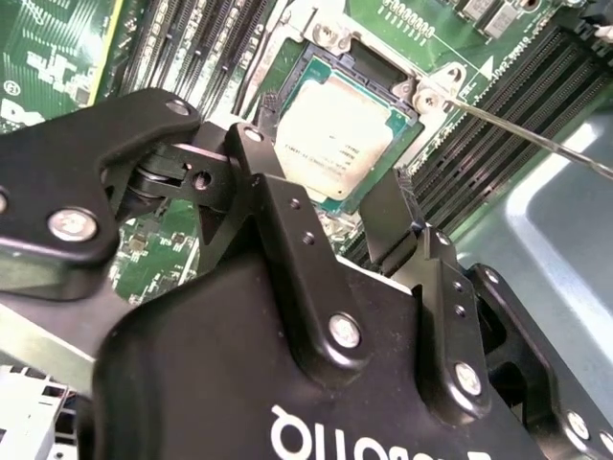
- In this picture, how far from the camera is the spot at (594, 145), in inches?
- 6.2 in
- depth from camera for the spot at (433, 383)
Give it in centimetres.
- 7.2 cm
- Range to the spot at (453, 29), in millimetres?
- 133 mm
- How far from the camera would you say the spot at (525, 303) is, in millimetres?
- 153 mm
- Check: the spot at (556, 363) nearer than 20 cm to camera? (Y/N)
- Y
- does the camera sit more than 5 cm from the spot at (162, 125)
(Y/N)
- Y
